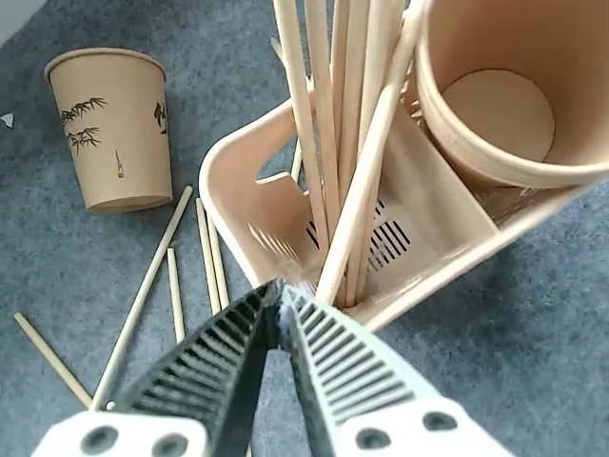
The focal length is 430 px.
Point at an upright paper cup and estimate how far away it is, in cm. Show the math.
Position in the image: (112, 129)
Endpoints: (104, 48), (113, 211)
Size in the image = √((113 - 104)² + (211 - 48)²) = 163 px
Real size ≈ 10.1 cm
Depth = focal length · real size / size in the image = 430 · 10.1 / 163 = 26.6 cm
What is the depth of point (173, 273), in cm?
29.7
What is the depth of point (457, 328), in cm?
27.2
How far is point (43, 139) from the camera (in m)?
0.331
